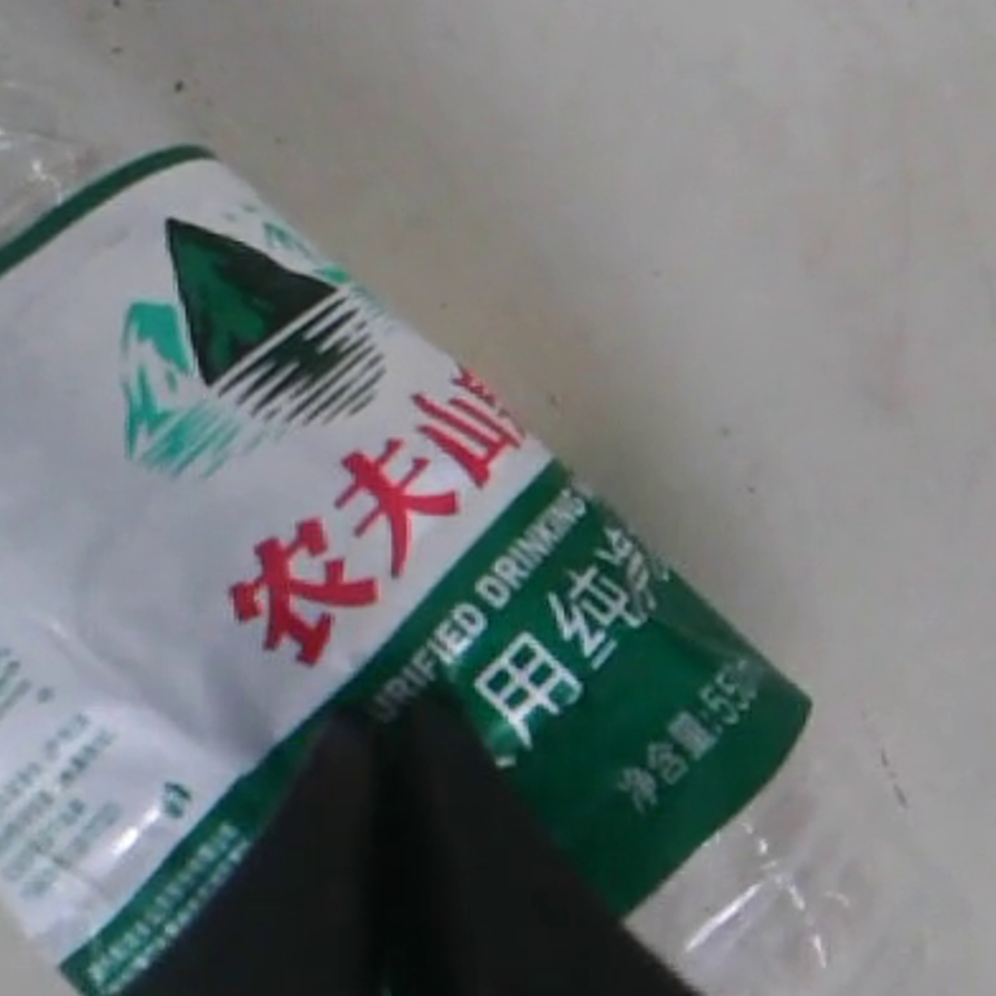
The left/right displacement of the bottle at x=105, y=489 relative to the tool tip is 3 cm to the left.
To be in line with the green-and-white label at x=156, y=501, the fingertips should slide 2 cm to the left.
